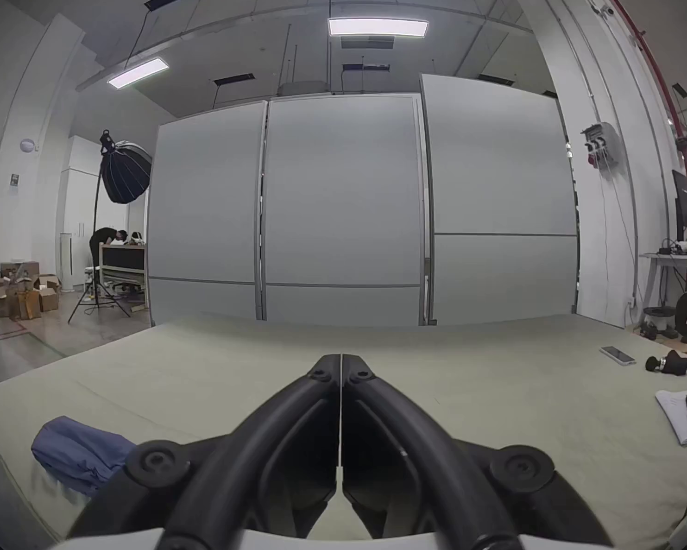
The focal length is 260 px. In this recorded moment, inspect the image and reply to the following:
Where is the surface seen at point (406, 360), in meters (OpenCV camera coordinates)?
(0.199, 0.274, 0.796)

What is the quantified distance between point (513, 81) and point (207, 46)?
26.779ft

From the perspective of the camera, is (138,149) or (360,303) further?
(138,149)

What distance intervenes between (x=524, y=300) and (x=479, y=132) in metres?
1.154

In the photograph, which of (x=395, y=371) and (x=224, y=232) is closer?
(x=395, y=371)

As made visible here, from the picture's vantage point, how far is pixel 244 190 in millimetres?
1545

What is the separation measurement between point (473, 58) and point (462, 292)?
6.261 m

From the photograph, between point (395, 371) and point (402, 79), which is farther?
point (402, 79)

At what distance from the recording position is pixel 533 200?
142.6 cm

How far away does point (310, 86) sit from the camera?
3.735m

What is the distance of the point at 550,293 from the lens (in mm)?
1478

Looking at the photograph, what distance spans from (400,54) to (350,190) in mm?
6083

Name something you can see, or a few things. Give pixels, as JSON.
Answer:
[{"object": "blue short-sleeved shirt", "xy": [78, 450]}]

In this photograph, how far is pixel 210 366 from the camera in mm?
696

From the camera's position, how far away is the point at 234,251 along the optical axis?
1.589 meters

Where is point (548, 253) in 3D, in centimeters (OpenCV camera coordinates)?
(141.1, -10.5, 145.3)

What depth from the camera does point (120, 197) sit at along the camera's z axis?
8.044ft

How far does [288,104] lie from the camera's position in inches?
58.04
